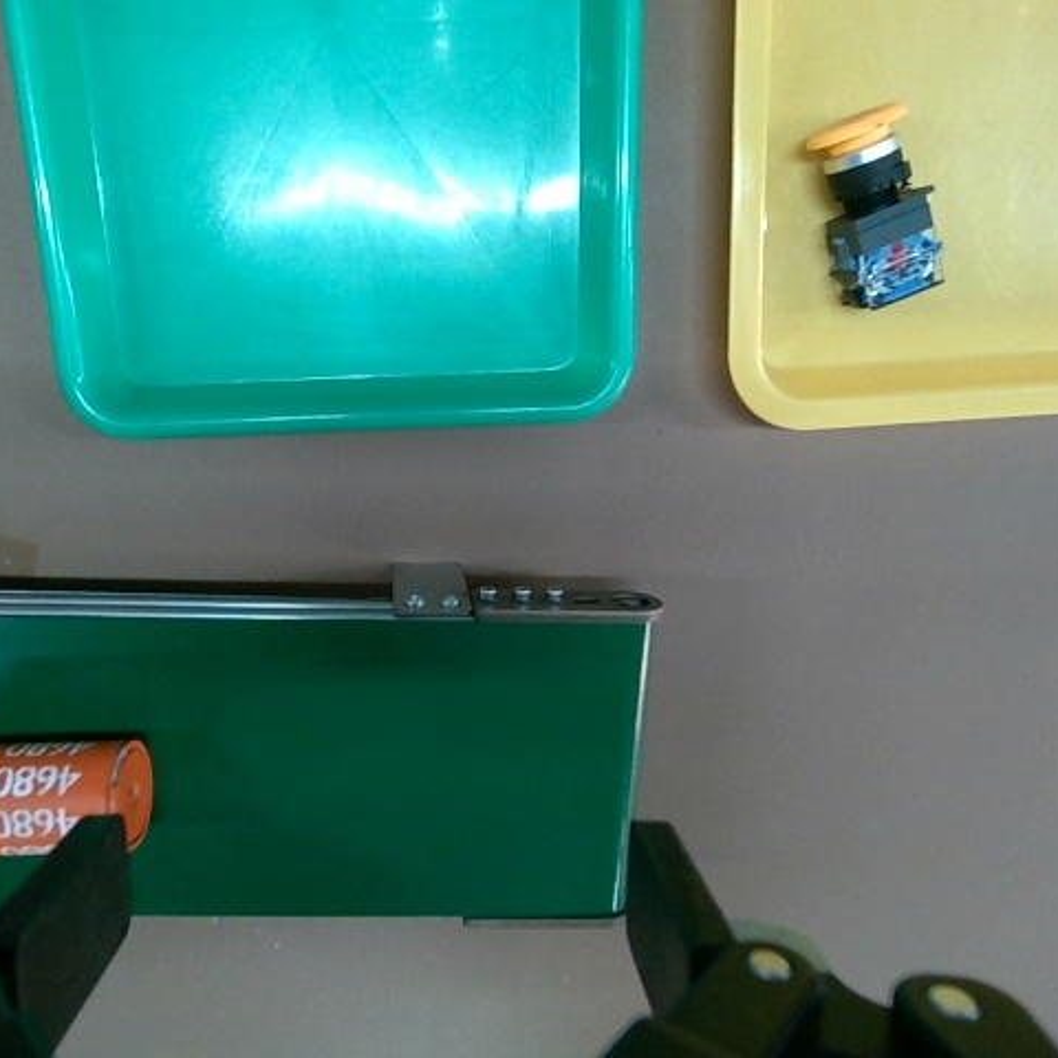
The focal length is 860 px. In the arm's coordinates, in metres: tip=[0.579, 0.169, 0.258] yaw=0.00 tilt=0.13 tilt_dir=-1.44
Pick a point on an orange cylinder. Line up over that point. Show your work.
Orange cylinder: at (12, 799)
Where the gripper would land: (404, 525)
Gap right in the image ~ -0.160 m
Gap up in the image ~ -0.088 m
Image right, in the arm's axes = (cos(yaw), sin(yaw)) = (cos(0.00), sin(0.00)) = (1.000, 0.000)
Image up, in the arm's axes = (-sin(yaw), cos(yaw)) = (0.000, 1.000)
Move = gap right * image right + gap up * image up = -0.160 * (1.000, 0.000) + (-0.088) * (0.000, 1.000) = (-0.160, -0.088) m
Goal = tip + move = (0.579, 0.169) + (-0.160, -0.088) = (0.419, 0.081) m
Length of the move = sqrt((-0.160)**2 + (-0.088)**2) = 0.183 m
Lined up to begin with (within 0.02 m)? 0.183 >= 0.02, so no
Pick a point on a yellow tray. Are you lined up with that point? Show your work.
Yellow tray: at (1021, 126)
Where the gripper would land: (404, 525)
Gap right in the image ~ 0.276 m
Gap up in the image ~ 0.177 m
Image right, in the arm's axes = (cos(yaw), sin(yaw)) = (cos(0.00), sin(0.00)) = (1.000, 0.000)
Image up, in the arm's axes = (-sin(yaw), cos(yaw)) = (0.000, 1.000)
Move = gap right * image right + gap up * image up = 0.276 * (1.000, 0.000) + 0.177 * (0.000, 1.000) = (0.276, 0.177) m
Goal = tip + move = (0.579, 0.169) + (0.276, 0.177) = (0.855, 0.346) m
Length of the move = sqrt(0.276**2 + 0.177**2) = 0.328 m
Lined up (within 0.02 m)? 0.328 >= 0.02, so no
